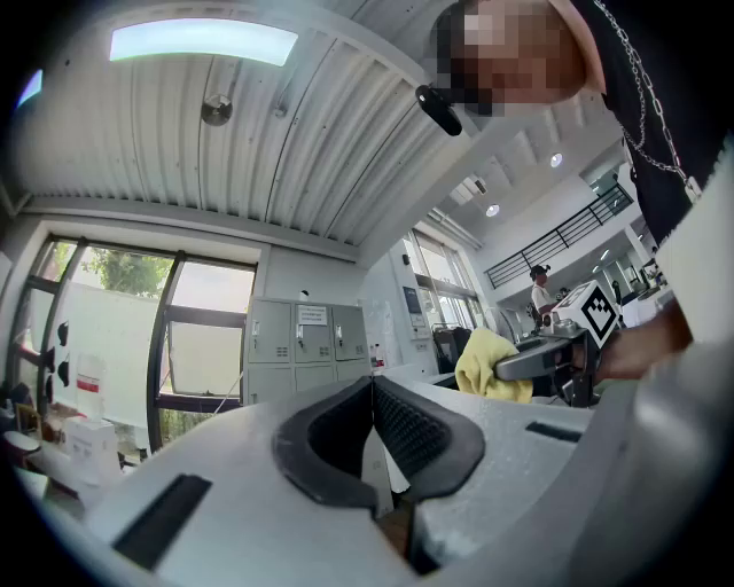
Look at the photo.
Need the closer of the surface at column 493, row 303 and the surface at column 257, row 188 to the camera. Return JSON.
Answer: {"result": "surface at column 257, row 188"}
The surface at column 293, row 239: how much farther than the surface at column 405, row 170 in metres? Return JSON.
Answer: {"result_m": 0.35}
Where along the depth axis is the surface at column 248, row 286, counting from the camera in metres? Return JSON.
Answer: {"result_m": 1.82}
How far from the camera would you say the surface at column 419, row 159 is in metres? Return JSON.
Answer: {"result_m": 1.42}
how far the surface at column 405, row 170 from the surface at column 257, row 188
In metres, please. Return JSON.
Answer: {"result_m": 1.49}
